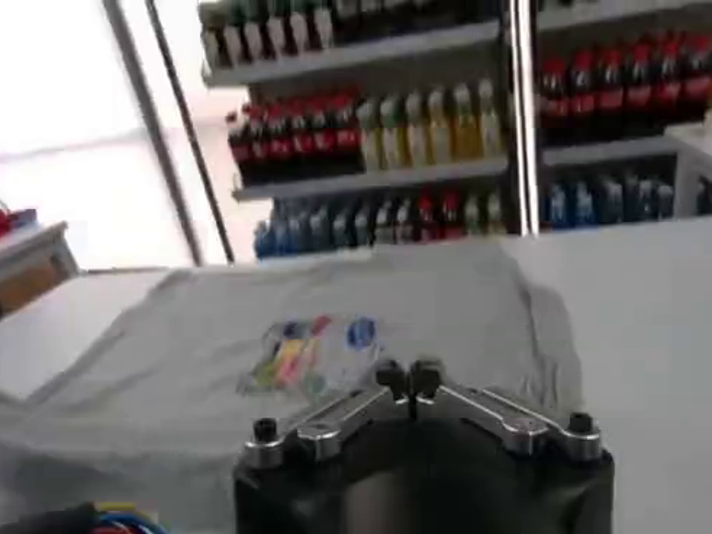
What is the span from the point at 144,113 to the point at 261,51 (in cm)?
105.0

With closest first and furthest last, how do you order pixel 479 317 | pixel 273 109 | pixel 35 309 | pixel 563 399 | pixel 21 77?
pixel 563 399
pixel 479 317
pixel 35 309
pixel 273 109
pixel 21 77

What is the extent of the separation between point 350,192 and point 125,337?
118.7cm

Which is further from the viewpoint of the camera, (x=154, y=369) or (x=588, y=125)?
(x=588, y=125)

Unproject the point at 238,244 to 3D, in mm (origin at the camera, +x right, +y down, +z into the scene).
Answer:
(-583, -111, 2466)

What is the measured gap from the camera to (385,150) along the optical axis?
145.3cm

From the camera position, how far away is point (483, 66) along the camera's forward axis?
1.602 metres

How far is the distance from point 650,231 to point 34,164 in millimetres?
2865

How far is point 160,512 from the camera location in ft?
1.219

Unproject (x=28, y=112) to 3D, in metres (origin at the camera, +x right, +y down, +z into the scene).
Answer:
(-1.581, -0.746, 2.458)

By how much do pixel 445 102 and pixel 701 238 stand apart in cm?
94.1

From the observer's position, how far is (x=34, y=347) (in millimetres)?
686

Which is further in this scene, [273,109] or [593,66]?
[273,109]

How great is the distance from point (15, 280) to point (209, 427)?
8.448 feet

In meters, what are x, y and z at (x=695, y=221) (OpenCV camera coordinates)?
(0.472, -0.064, 0.628)

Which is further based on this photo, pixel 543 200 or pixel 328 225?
pixel 328 225

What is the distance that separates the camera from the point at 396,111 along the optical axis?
1427mm

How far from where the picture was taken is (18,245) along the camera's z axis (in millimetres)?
1273

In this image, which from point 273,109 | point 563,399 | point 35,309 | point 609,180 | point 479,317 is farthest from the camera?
point 273,109

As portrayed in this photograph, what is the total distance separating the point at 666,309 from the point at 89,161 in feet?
8.748

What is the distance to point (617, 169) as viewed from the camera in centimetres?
145.0

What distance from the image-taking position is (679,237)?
59.9cm

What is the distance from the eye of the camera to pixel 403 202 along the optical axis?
1.651 m
